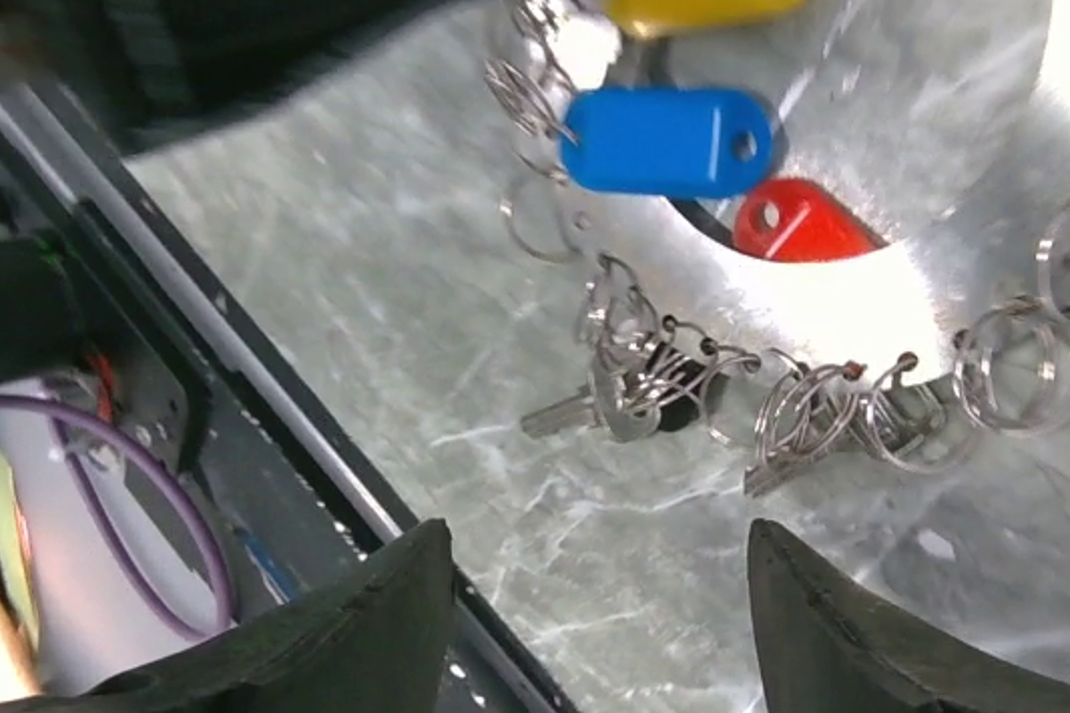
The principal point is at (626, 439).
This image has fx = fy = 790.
<question>In the camera's frame, with x right, y down, z forward, what is the (x, y, z) position of the silver key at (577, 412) in cm?</question>
<answer>-1.3, -0.8, 21.9</answer>
